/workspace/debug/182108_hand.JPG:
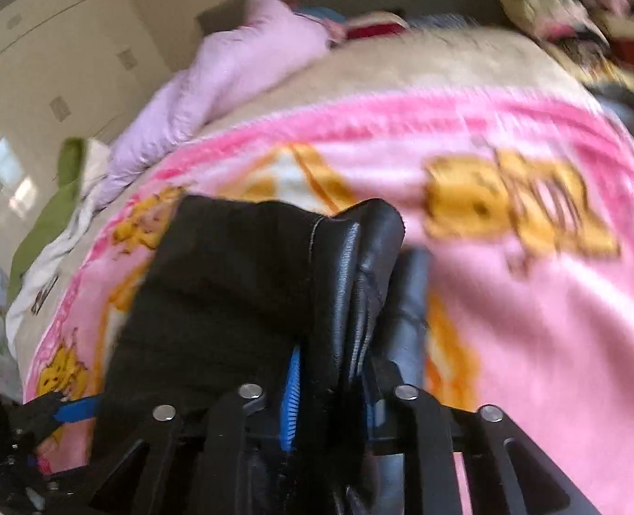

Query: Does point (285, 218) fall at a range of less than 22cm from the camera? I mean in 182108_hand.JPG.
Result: Yes.
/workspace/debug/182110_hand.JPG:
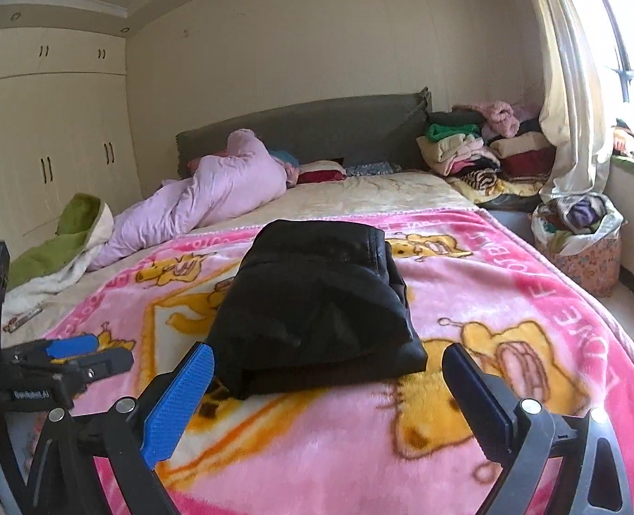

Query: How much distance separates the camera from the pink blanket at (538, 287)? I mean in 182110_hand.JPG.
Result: 34.0cm.
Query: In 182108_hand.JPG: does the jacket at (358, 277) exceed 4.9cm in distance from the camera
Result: Yes.
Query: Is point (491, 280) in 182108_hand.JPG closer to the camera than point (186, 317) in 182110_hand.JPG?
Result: Yes.
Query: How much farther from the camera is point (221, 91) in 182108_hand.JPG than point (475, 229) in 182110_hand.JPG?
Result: 12.3cm.
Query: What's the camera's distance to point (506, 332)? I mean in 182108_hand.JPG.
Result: 15.4cm.
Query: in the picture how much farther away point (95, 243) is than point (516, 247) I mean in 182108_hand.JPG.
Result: 34.5cm.
